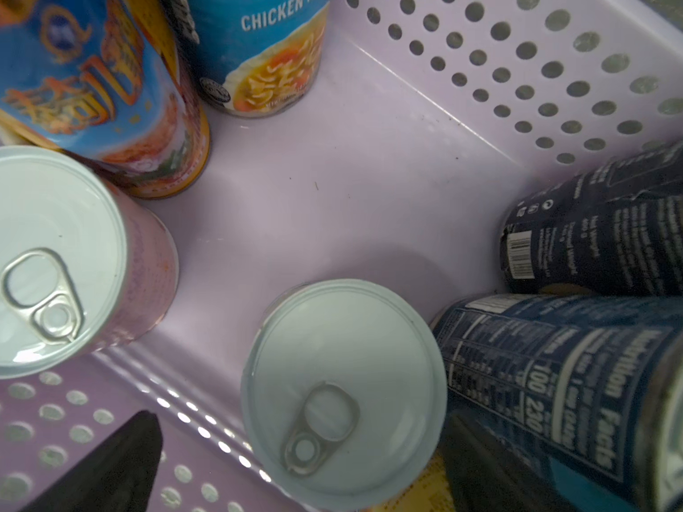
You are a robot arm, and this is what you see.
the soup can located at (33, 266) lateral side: left
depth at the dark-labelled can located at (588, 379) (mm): 83
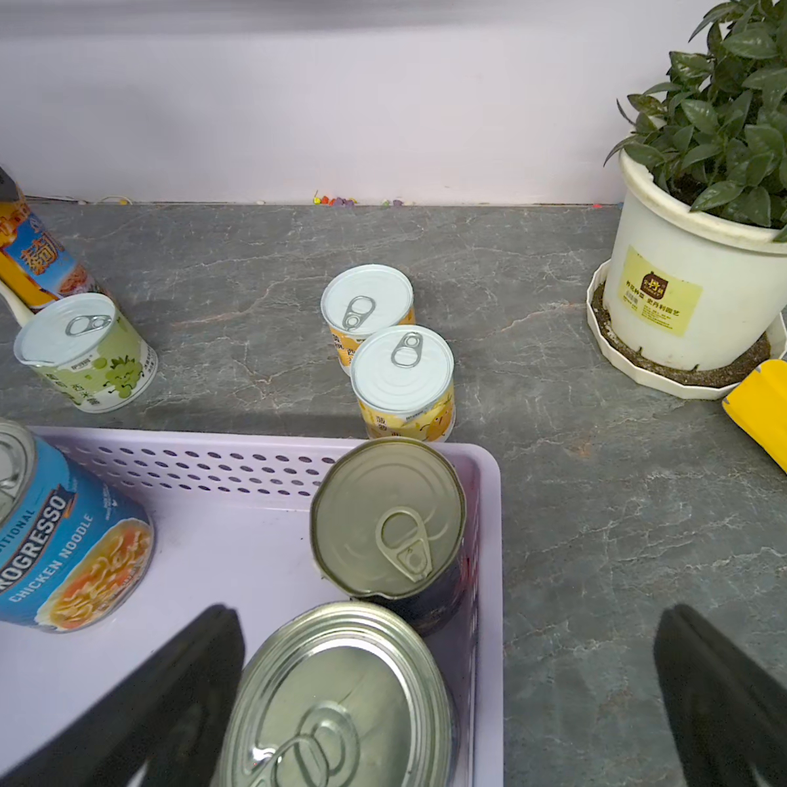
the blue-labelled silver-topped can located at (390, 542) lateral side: left
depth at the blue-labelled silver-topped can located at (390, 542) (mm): 200
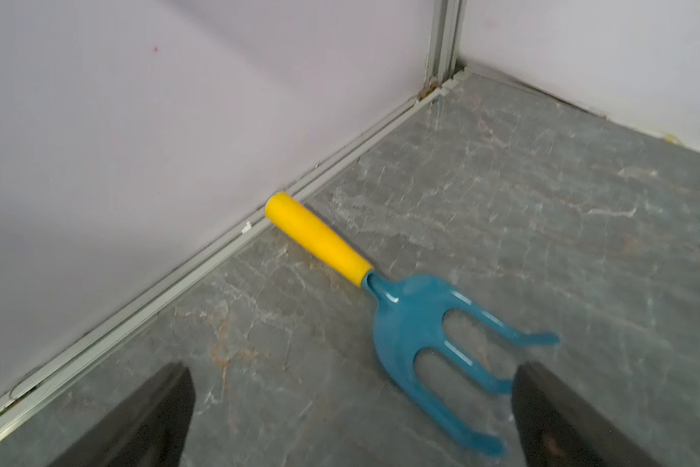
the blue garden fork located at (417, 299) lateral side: right
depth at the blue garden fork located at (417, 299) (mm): 230
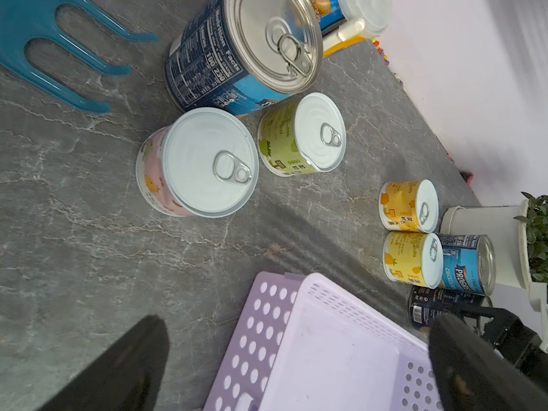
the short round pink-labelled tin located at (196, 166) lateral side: left
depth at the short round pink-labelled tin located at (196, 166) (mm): 202
